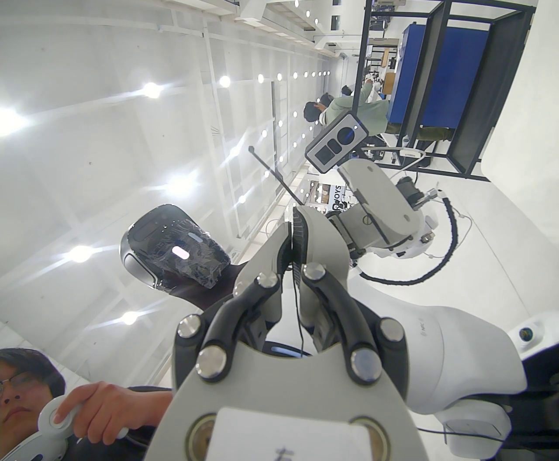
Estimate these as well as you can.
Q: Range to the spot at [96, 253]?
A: 306.7 cm.
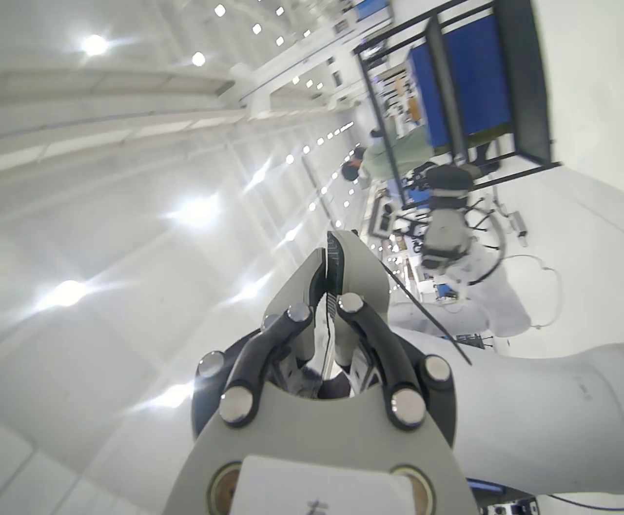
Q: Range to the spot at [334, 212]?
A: 699.4 cm.
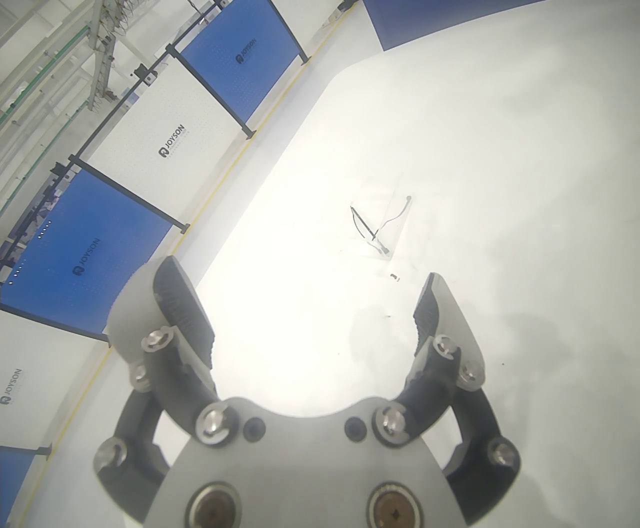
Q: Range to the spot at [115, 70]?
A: 378.5 cm.
